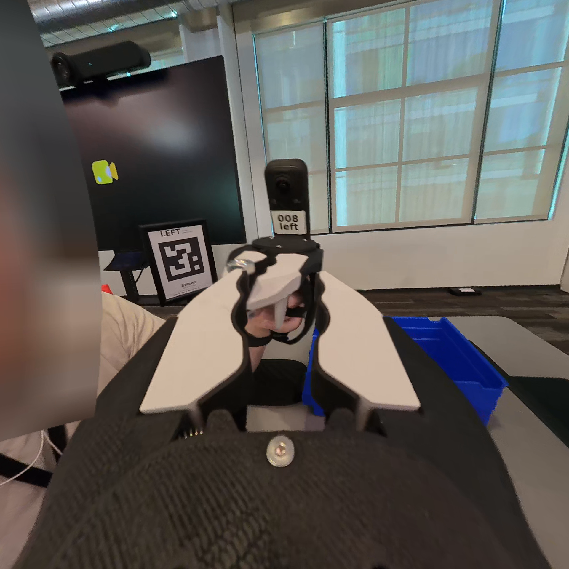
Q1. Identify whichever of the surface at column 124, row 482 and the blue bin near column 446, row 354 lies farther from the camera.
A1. The blue bin near column 446, row 354 is farther.

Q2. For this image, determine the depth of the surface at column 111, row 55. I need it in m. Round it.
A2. Its depth is about 1.2 meters.

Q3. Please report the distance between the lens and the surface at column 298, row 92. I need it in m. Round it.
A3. Around 2.6 meters.

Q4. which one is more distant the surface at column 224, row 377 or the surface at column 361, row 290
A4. The surface at column 361, row 290 is the more distant one.

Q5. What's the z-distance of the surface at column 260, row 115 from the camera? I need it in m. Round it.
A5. Roughly 2.6 meters from the viewpoint.

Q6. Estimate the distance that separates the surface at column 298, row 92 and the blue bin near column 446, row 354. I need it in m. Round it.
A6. Estimated: 3.0 meters.

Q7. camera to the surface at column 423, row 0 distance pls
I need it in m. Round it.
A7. The camera is 2.2 meters from the surface at column 423, row 0.

